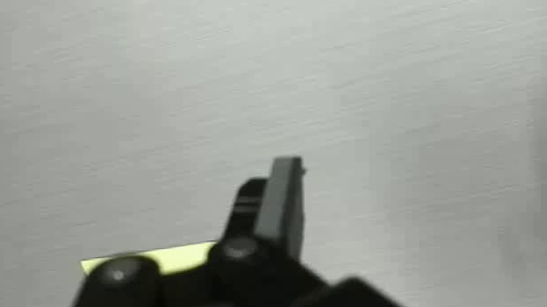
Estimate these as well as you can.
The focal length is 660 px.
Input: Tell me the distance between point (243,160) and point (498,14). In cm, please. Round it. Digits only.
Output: 30
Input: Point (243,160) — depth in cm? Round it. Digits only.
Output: 69
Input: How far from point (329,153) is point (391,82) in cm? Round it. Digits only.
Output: 10
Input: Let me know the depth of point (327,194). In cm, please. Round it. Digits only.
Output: 67
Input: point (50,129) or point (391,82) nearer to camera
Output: point (391,82)
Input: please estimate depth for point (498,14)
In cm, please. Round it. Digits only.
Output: 54
